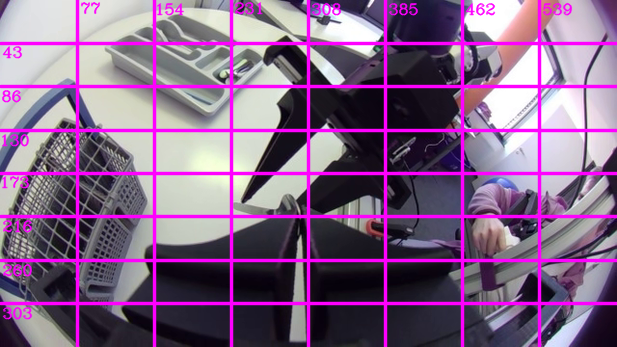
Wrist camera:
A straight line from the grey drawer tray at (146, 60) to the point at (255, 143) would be 36.8 cm long.
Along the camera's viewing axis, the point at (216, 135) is 39.3 cm out.
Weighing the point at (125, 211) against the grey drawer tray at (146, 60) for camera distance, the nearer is the point at (125, 211).
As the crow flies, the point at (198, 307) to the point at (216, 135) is 39.3 cm.
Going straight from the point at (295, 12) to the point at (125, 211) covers 126.4 cm.
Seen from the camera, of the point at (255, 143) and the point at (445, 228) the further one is the point at (445, 228).
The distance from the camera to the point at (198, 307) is 3.1 cm.
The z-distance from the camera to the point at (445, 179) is 222.2 cm.
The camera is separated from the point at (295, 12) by 106.0 cm.
